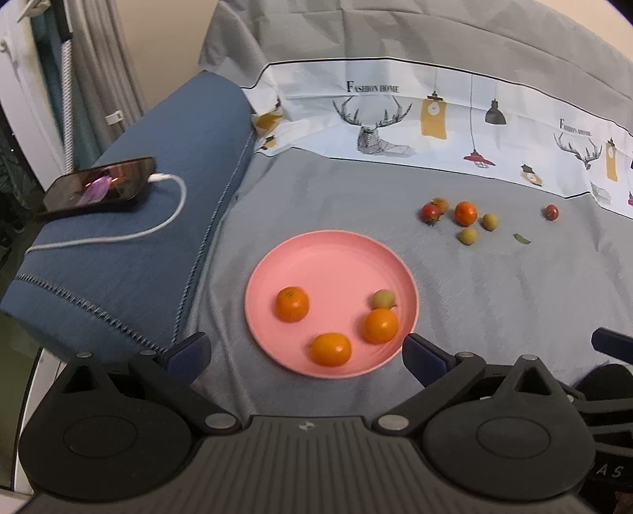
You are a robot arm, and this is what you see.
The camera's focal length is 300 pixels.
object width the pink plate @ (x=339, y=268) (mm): 201
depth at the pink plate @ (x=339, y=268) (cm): 37.9
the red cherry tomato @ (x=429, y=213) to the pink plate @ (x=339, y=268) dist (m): 0.183
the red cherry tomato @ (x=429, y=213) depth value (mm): 434
